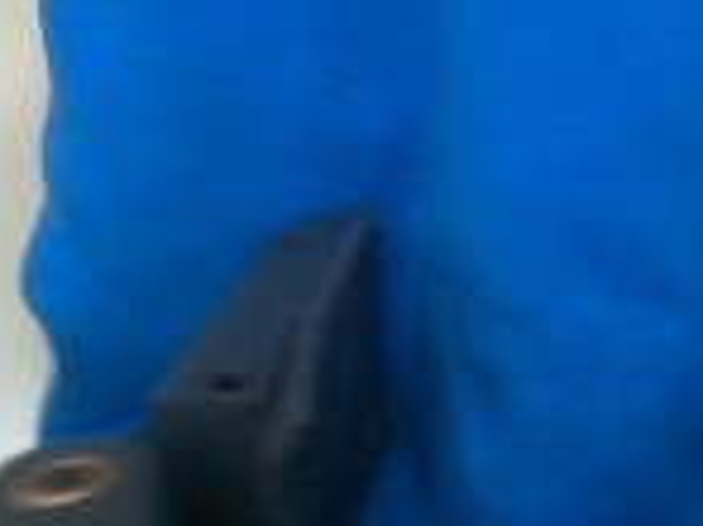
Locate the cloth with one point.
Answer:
(667, 126)

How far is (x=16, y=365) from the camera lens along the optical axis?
0.385ft

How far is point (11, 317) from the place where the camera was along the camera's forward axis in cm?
11.8

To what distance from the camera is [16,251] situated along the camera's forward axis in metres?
0.12

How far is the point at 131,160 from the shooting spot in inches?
3.67
